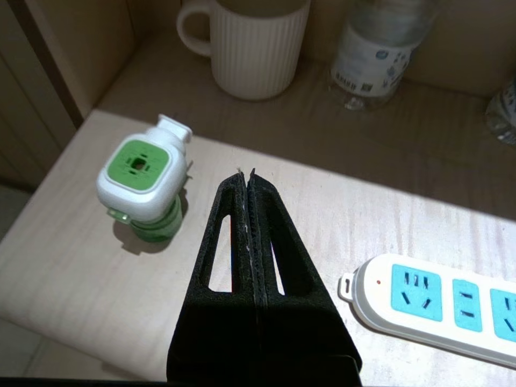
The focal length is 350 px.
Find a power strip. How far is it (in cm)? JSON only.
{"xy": [451, 308], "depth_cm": 23.4}
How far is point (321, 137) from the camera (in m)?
0.348
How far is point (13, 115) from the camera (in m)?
0.807
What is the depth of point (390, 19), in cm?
27.8
